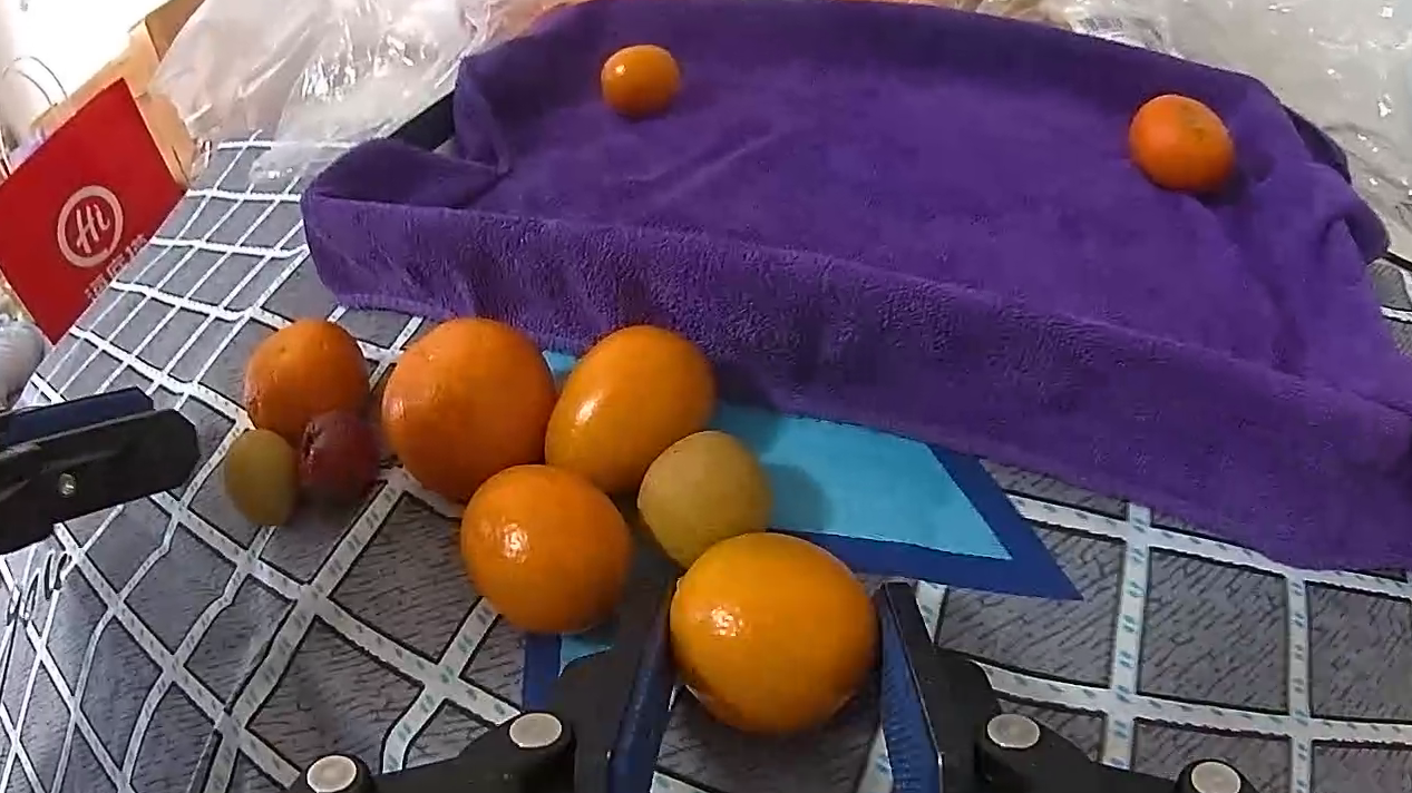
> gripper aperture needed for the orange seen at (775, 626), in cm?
Probably around 3.3 cm.
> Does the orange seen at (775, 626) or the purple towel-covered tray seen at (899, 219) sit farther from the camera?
The purple towel-covered tray, by depth.
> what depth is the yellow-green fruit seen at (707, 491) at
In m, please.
Roughly 0.126 m from the viewpoint.
